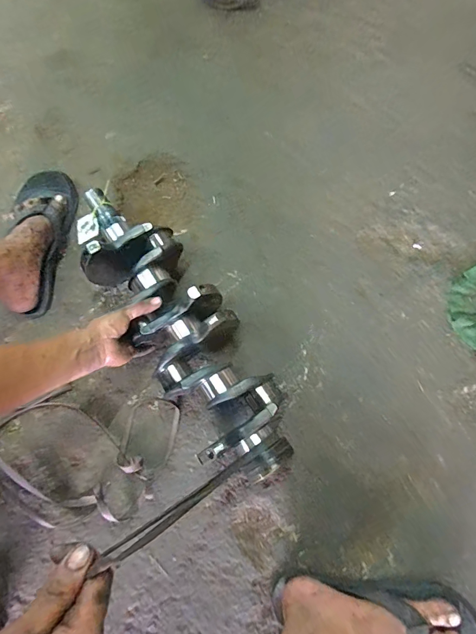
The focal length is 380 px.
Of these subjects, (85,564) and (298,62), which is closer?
(85,564)

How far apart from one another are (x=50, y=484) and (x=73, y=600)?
420mm

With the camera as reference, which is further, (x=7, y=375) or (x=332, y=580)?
(x=332, y=580)

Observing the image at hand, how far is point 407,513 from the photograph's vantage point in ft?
2.03

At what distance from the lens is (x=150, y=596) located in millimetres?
583

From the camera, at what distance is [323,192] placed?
772 mm

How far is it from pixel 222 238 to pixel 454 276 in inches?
17.50

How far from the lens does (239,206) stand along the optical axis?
768mm

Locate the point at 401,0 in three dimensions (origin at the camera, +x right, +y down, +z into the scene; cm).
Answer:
(38.2, -73.9, 89.5)

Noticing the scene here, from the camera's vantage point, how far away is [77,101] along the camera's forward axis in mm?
829

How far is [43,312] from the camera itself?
69.0cm

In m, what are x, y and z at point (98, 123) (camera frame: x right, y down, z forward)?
(-0.287, -0.400, 0.792)

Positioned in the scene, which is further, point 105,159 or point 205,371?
point 105,159

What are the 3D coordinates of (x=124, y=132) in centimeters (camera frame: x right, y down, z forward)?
(-23.4, -38.3, 79.5)

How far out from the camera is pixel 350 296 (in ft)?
2.33

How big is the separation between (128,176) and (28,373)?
1.740ft

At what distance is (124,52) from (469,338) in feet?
3.02

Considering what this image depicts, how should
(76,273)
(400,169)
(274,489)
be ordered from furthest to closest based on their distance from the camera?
(400,169)
(76,273)
(274,489)

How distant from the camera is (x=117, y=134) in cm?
79.3

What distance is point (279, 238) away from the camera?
2.451 feet

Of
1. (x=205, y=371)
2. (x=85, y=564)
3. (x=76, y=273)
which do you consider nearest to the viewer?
(x=85, y=564)

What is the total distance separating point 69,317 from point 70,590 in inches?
20.15

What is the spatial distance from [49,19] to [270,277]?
809mm
